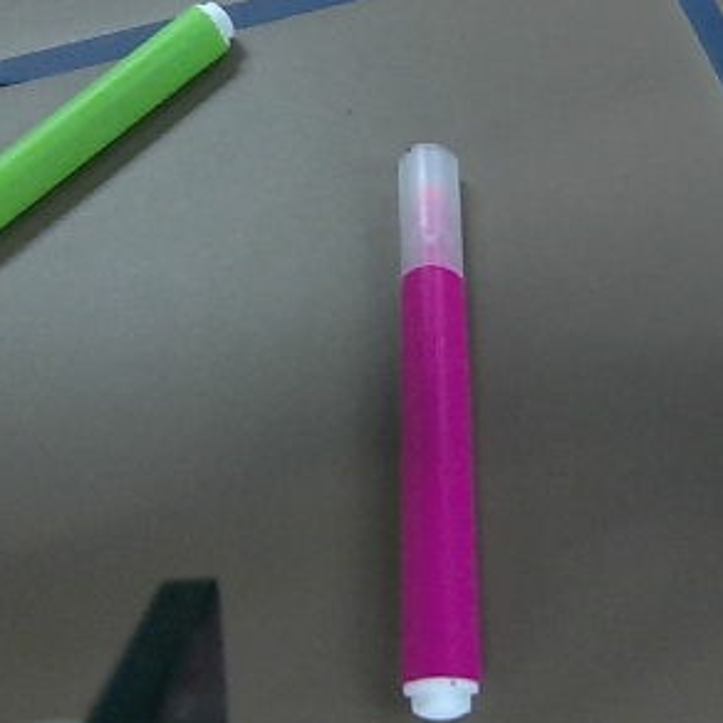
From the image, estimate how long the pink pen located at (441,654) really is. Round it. 13 cm.
